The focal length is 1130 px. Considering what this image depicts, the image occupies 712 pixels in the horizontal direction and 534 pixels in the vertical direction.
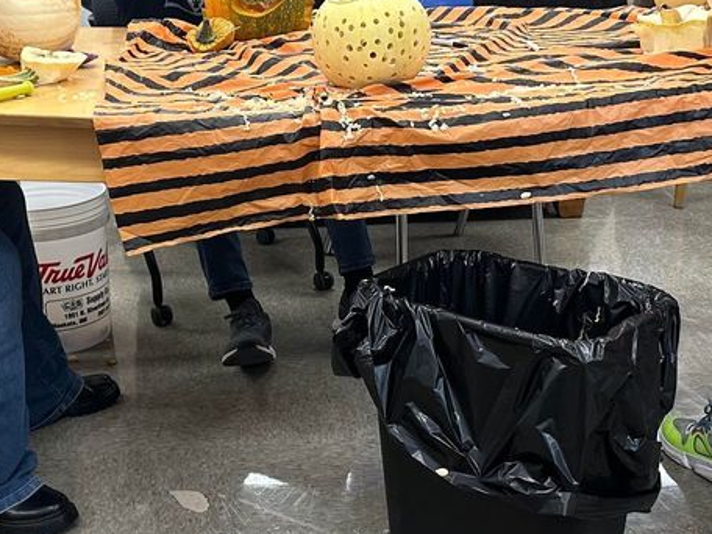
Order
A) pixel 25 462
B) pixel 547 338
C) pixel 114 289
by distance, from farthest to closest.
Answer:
pixel 114 289
pixel 25 462
pixel 547 338

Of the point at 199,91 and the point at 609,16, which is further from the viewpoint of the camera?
the point at 609,16

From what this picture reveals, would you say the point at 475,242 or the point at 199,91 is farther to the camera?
the point at 475,242

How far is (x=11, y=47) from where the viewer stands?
1.67 metres

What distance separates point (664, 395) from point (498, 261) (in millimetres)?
349

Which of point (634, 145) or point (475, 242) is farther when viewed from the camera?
point (475, 242)

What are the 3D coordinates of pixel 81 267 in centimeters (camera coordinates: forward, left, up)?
(236, 57, 0)

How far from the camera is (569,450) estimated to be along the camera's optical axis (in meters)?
1.37

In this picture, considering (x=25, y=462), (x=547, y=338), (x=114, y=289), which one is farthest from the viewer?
(x=114, y=289)

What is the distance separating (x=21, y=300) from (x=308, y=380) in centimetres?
70

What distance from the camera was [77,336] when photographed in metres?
2.43

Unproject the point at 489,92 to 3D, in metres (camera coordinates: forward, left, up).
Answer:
(1.53, -0.18, 0.23)

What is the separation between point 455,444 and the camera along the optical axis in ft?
4.71

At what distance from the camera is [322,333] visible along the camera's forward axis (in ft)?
8.64

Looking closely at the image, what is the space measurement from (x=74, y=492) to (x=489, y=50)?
1.02m

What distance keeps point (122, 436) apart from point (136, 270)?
102 cm

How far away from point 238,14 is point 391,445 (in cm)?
82

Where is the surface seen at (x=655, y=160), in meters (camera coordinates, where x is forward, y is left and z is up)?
(1.51, -0.40, 0.14)

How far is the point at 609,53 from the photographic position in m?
1.76

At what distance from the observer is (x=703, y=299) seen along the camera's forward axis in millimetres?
2852

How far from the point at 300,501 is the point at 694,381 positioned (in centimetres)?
94

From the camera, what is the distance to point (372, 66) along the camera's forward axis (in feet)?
5.03

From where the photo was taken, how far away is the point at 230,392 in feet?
7.65
